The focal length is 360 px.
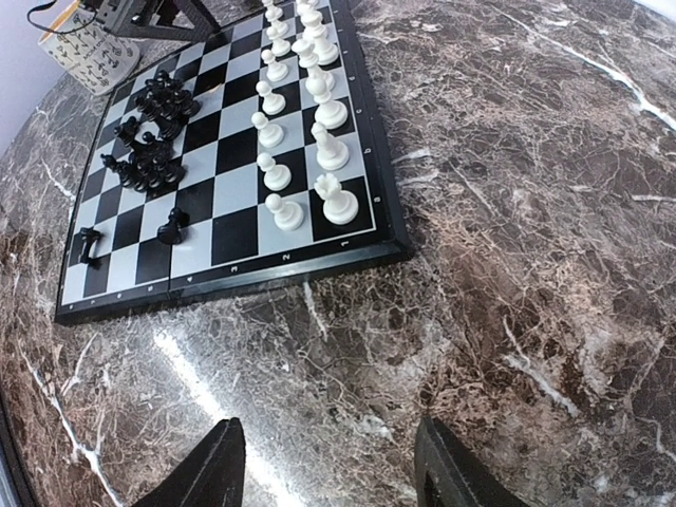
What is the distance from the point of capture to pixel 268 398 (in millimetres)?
180

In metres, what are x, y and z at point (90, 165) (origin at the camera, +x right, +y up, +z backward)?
(-0.236, 0.088, -0.298)

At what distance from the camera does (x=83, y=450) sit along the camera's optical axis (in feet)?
0.67

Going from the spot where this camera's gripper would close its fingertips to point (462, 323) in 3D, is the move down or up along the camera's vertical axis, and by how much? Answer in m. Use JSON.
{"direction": "up", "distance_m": 0.019}

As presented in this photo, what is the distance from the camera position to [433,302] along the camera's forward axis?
171 mm

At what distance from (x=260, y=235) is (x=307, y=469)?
0.412 ft

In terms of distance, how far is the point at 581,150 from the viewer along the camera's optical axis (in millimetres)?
170

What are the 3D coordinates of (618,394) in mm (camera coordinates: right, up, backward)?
(137, -66, -124)

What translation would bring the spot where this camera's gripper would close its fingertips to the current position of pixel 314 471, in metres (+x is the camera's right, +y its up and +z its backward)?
(-0.007, -0.056, -0.065)

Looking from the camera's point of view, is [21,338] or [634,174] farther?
[21,338]

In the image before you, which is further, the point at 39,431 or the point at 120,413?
the point at 39,431

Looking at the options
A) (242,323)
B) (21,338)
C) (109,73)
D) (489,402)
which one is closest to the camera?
(489,402)

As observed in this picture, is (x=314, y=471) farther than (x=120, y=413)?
No

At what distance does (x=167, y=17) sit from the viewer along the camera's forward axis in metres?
0.30

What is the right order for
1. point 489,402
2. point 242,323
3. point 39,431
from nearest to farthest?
point 489,402 < point 242,323 < point 39,431

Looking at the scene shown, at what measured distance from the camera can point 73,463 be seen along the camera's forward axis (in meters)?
0.20

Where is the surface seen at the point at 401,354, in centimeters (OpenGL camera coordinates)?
(3.5, -4.8, -16.7)

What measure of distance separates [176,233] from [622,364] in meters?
0.26

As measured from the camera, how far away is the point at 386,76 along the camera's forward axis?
23.3 cm

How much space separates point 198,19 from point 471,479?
326 mm

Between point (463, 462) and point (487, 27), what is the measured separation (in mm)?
284

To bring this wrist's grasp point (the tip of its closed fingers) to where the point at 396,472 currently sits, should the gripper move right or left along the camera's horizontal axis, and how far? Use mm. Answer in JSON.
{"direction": "right", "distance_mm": 32}

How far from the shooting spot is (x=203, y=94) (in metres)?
0.26

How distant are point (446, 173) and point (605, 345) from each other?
4.94 inches

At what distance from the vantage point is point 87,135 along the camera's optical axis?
0.36 meters

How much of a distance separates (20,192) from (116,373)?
0.39 m

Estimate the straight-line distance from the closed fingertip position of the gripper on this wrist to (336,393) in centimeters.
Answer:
7.8
